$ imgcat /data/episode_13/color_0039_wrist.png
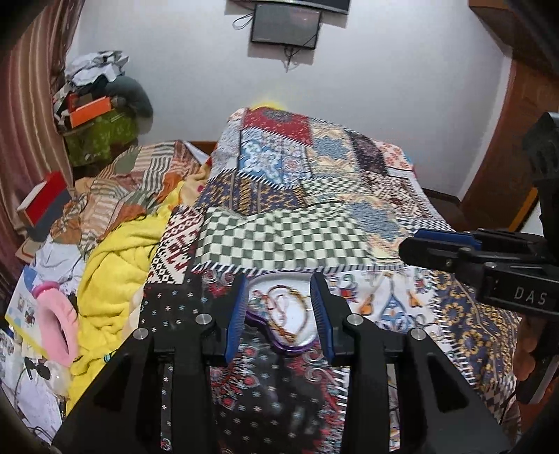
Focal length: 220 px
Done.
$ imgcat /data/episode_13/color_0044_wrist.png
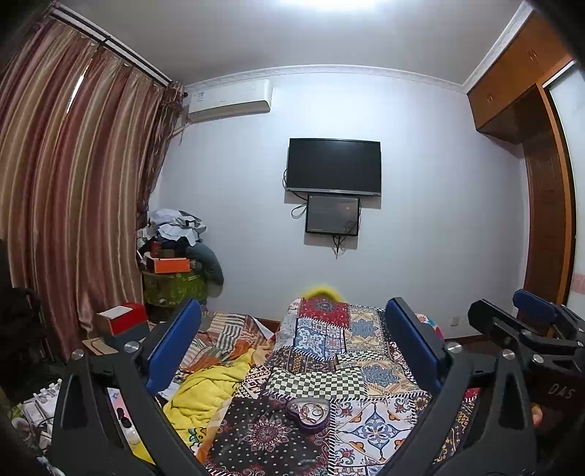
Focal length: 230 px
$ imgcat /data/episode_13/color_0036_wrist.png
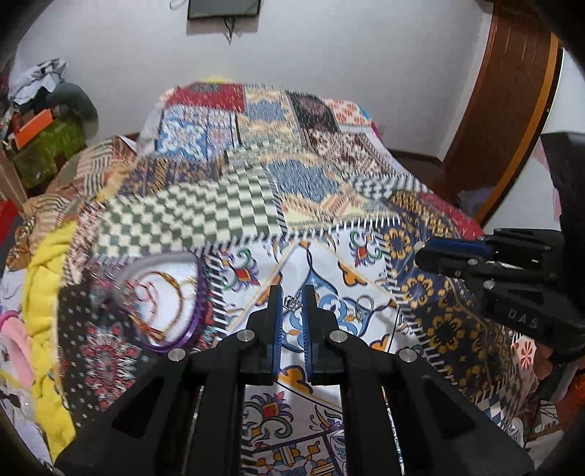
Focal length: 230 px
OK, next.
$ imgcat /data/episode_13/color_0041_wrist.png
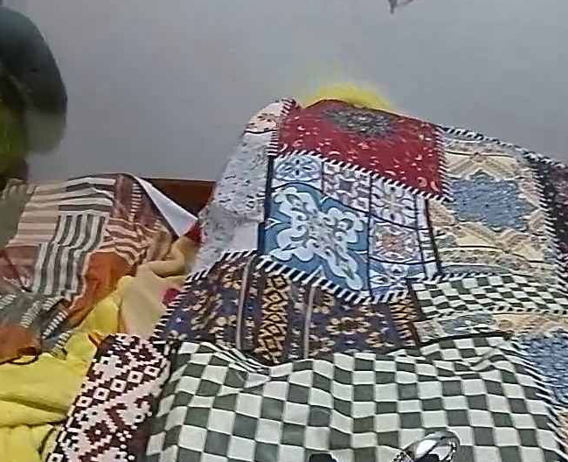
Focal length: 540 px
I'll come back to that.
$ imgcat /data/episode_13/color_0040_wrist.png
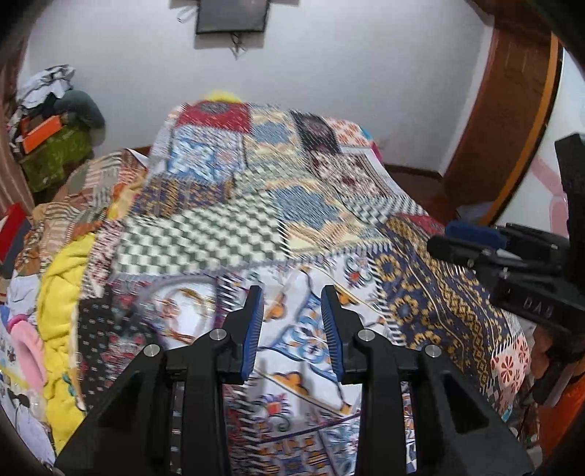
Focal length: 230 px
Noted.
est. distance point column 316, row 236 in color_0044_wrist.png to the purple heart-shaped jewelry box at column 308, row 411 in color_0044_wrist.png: 1.418 metres.
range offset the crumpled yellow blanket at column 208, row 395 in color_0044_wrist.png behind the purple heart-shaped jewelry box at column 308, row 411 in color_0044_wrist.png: 0.078 metres.
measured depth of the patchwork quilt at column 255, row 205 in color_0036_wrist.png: 0.266 metres.
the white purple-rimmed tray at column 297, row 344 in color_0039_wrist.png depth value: 0.188 metres.
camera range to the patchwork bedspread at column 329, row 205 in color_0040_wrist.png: 0.420 metres.
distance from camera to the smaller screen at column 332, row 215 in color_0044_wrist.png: 1.640 metres.
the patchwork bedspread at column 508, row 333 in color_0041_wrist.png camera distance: 0.421 metres.
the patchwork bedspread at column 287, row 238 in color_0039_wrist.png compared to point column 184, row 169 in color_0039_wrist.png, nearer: The patchwork bedspread at column 287, row 238 in color_0039_wrist.png.
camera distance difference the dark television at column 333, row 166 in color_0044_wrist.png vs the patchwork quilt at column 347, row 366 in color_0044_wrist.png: 1.020 metres.
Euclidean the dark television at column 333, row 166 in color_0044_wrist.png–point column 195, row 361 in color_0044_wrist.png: 1.538 metres.
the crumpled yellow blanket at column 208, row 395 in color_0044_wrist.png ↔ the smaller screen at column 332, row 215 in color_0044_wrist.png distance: 1.414 metres.
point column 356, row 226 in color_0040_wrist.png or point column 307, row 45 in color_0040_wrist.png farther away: Point column 307, row 45 in color_0040_wrist.png.
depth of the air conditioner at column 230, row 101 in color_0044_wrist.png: 1.719 metres.
